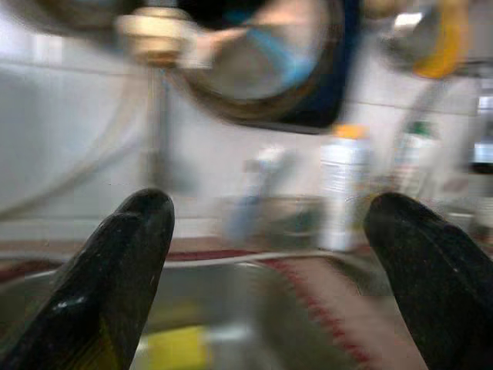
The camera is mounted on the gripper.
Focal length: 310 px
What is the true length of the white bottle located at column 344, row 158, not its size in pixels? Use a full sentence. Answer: The physical length of the white bottle located at column 344, row 158 comes to roughly 227 millimetres.
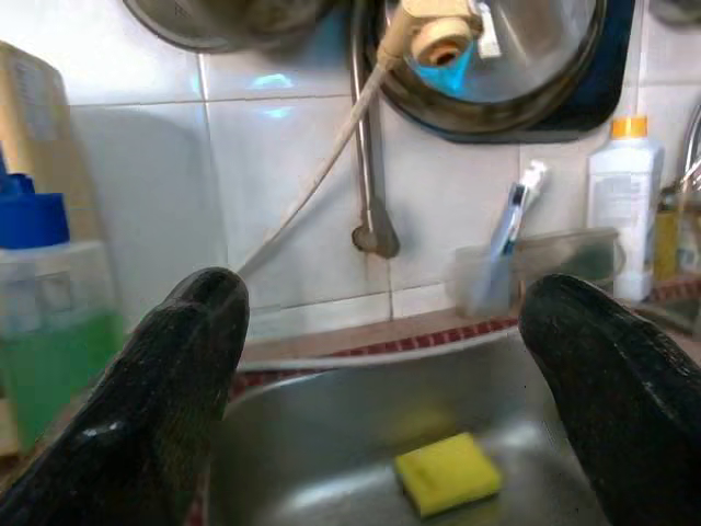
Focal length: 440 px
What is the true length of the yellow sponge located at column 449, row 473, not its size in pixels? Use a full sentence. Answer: The physical length of the yellow sponge located at column 449, row 473 comes to roughly 97 millimetres.
